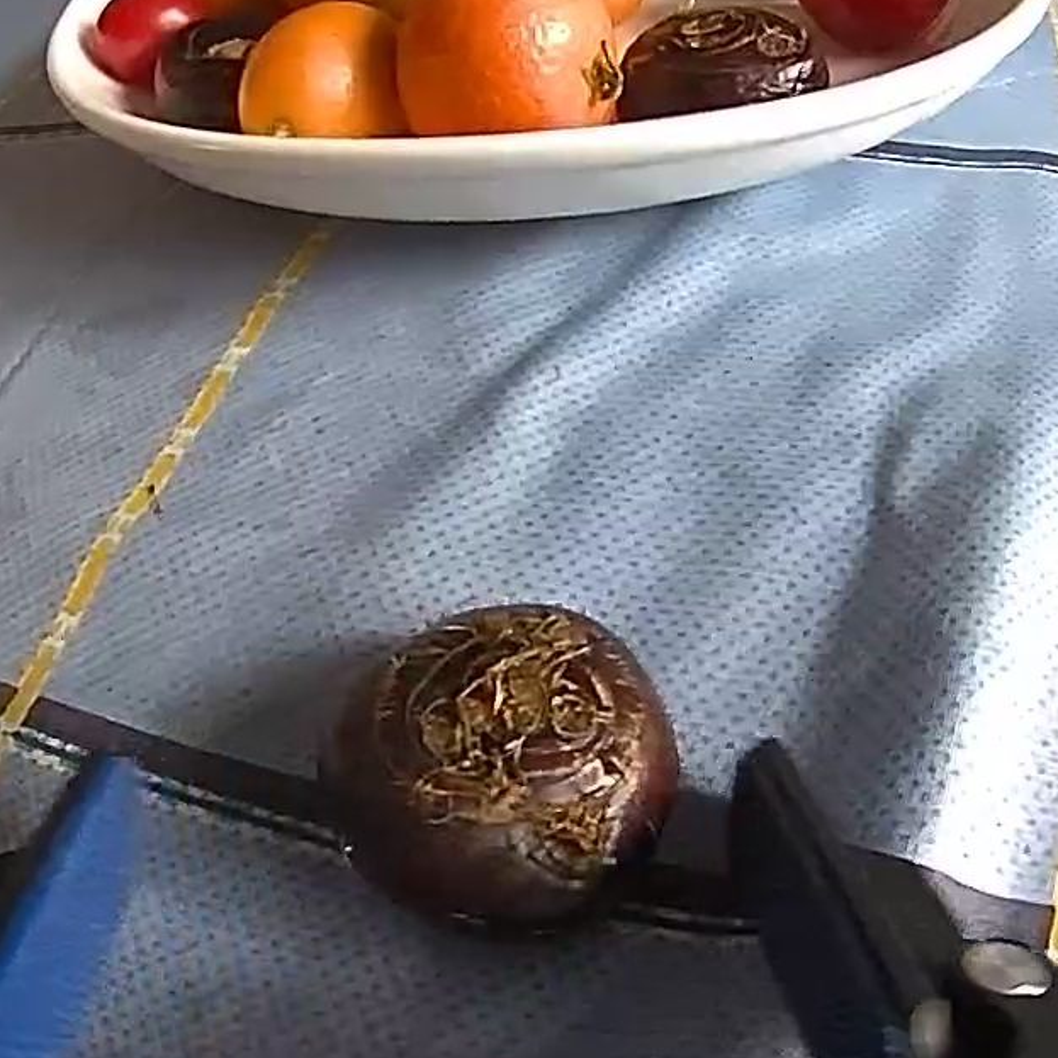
Query: Suppose someone stood far beyond both objects, looking straight back toward the camera. Which would be farther from them, the orange @ (503, 45) or the dark chestnut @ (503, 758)?
Result: the dark chestnut
Query: If both were the same real size, which would look bigger in the photo: the dark chestnut or the orange @ (503, 45)?
Result: the dark chestnut
